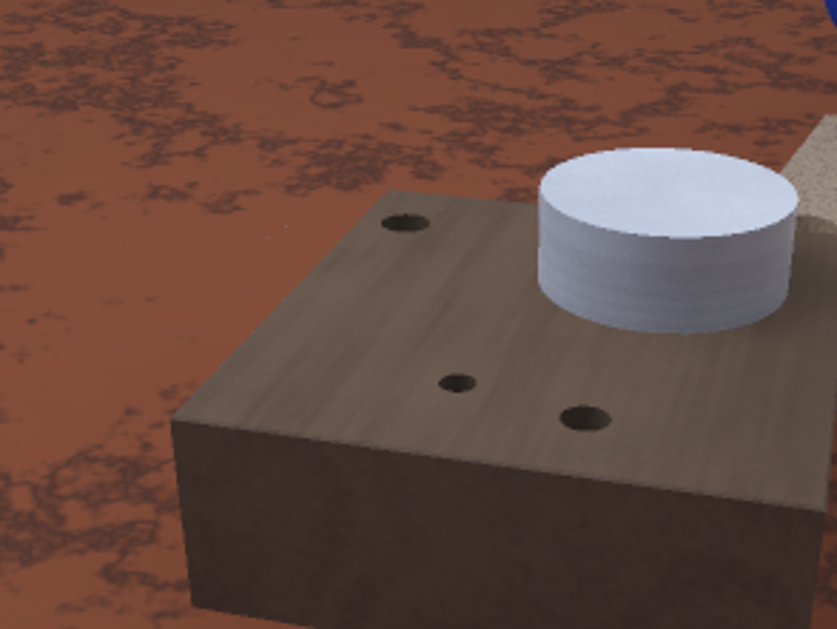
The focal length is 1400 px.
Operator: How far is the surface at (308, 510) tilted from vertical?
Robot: 0 degrees
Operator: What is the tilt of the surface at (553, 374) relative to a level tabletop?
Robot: 0 degrees
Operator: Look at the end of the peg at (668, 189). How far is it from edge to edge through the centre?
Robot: 4.7 cm
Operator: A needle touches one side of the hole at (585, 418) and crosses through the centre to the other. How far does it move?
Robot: 0.8 cm
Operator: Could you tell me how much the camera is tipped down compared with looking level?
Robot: 25 degrees
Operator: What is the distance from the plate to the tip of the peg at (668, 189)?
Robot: 1.8 cm
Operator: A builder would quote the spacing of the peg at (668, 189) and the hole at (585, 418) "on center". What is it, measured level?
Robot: 5.7 cm
